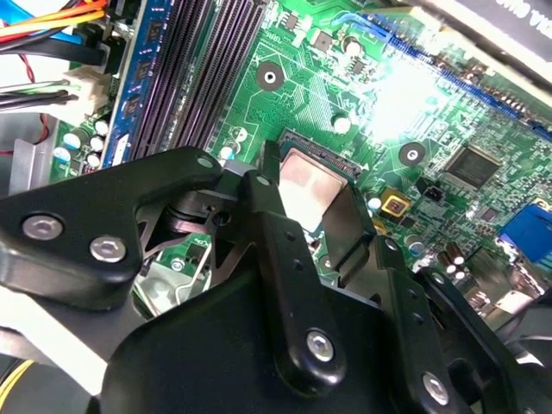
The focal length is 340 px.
From the camera's point of view, is the spot at pixel x=458, y=29 or the spot at pixel x=362, y=78 farther away? Tell me briefly.
The farther one is the spot at pixel x=362, y=78.
quick q: the spot at pixel x=216, y=204 farther from cam than the spot at pixel x=114, y=300?
yes
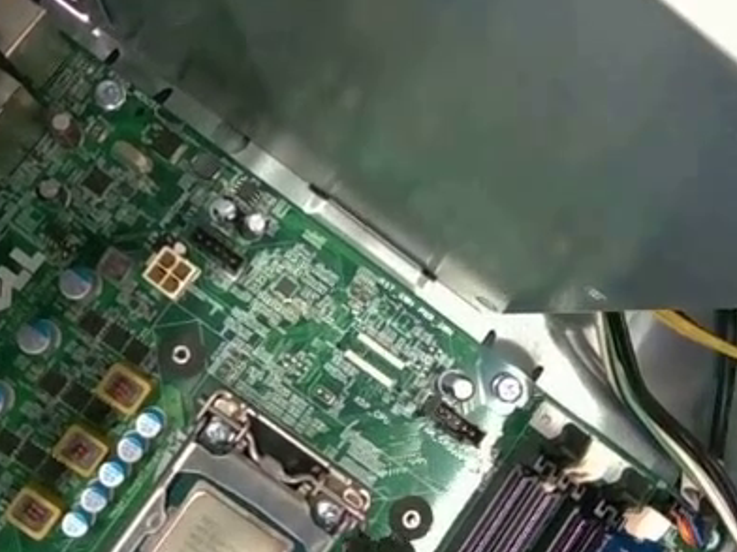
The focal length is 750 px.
From the camera's point of view, is the spot at pixel x=664, y=260 or the spot at pixel x=213, y=498 farther away? Tell me briefly.
The farther one is the spot at pixel x=213, y=498.
quick q: the spot at pixel x=721, y=87 farther from cam than the spot at pixel x=412, y=310?
no
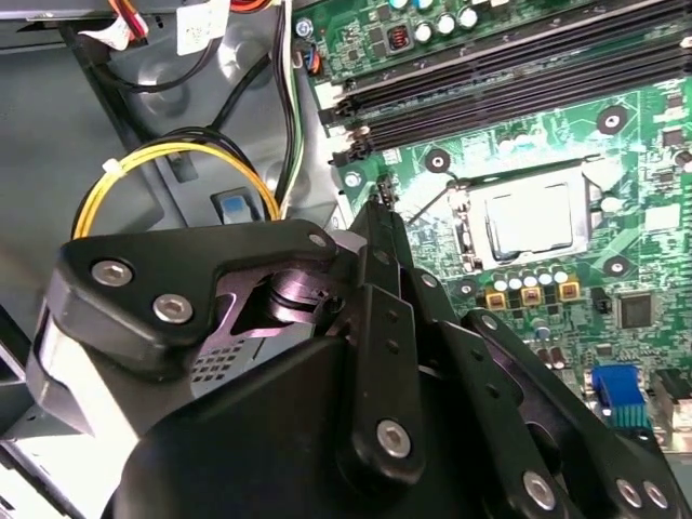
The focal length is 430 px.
quick q: the spot at pixel x=426, y=263 farther from cam than the spot at pixel x=100, y=413?
yes
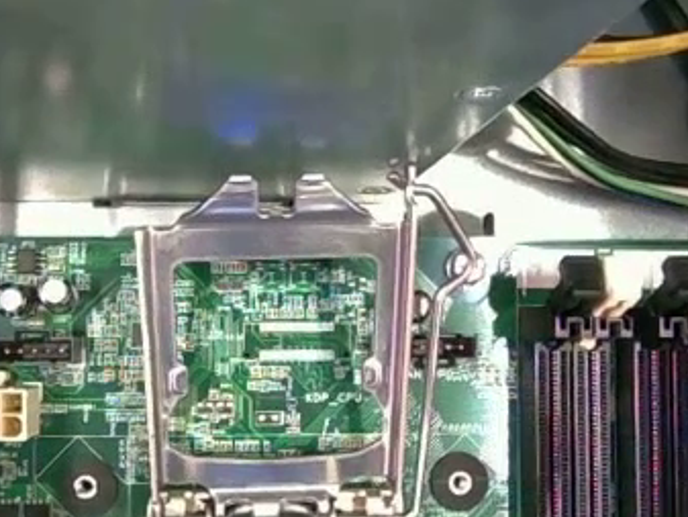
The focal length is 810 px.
quick q: the spot at pixel x=566, y=227 farther from cam than the spot at pixel x=29, y=70?
yes
